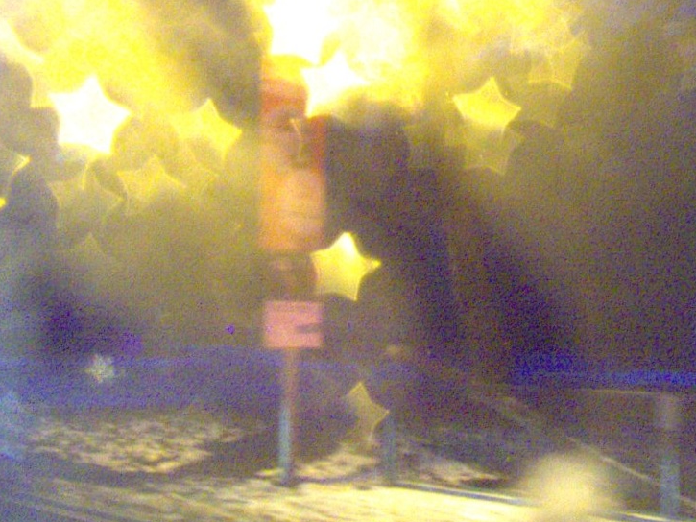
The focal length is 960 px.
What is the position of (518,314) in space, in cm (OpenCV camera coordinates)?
(226, 69, 1251)

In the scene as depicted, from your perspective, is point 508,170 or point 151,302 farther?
point 151,302

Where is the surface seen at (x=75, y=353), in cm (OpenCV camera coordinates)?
(-1271, 423, 4561)

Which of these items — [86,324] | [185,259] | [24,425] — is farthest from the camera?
[185,259]

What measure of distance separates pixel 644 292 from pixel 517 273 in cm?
3790

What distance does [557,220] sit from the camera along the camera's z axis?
153ft

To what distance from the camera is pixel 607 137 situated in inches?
665

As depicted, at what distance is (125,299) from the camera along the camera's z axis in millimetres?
45878

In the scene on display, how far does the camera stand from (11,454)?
36.6ft

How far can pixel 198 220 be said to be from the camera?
237ft

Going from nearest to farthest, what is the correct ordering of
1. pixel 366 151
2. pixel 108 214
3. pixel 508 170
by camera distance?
pixel 366 151 → pixel 508 170 → pixel 108 214

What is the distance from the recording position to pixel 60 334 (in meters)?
44.4

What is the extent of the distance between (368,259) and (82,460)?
7.43 meters

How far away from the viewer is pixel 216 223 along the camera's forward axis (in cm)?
7657

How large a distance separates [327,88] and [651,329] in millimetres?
44317

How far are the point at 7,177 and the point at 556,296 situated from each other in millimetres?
45325

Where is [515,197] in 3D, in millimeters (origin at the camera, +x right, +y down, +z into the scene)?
(3103, -1139, 17542)

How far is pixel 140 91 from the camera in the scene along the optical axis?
15.4 m

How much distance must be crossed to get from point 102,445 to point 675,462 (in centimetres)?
664

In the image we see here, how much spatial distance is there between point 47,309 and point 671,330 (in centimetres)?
3361

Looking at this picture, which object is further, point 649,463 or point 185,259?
point 185,259

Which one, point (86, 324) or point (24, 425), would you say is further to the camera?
point (86, 324)

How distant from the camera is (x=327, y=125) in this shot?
9.42m
